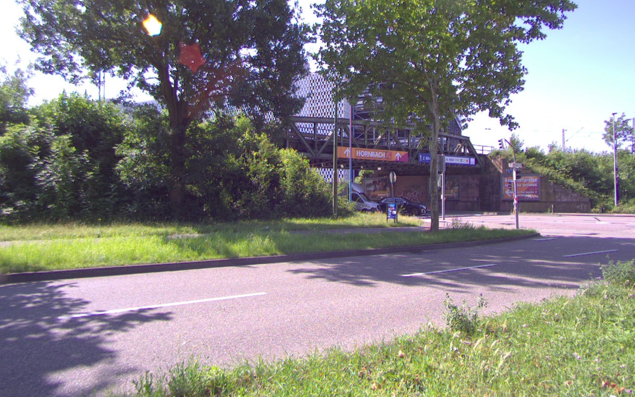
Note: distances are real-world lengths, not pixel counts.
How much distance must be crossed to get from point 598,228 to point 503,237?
8.29 m

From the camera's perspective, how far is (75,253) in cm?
817

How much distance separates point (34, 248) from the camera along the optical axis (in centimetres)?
834

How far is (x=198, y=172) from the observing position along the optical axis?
18.8 m

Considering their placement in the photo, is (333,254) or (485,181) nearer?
(333,254)

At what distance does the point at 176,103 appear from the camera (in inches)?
789

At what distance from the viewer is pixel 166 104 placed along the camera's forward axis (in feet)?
64.7

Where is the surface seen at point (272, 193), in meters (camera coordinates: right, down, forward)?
(-2.74, -0.29, 22.88)

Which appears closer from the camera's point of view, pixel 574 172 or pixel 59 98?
pixel 59 98

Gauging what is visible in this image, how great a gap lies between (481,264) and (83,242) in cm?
972

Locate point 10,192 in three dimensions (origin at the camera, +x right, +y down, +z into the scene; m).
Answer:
(-14.00, -0.27, 16.84)

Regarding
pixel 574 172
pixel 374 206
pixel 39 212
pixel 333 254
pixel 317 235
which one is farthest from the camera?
pixel 574 172

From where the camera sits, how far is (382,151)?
127 feet

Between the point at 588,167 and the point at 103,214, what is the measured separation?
4934cm

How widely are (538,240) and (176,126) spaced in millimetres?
16978

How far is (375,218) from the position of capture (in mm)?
22101

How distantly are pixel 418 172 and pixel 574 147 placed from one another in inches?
712

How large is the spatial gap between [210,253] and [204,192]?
529 inches

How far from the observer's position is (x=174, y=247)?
9140 millimetres

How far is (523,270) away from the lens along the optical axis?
8137 mm

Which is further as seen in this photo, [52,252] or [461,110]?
[461,110]

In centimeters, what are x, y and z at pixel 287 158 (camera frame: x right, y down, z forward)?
(-205, -259, 2537)

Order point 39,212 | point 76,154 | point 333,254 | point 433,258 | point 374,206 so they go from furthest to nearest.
point 374,206
point 76,154
point 39,212
point 333,254
point 433,258
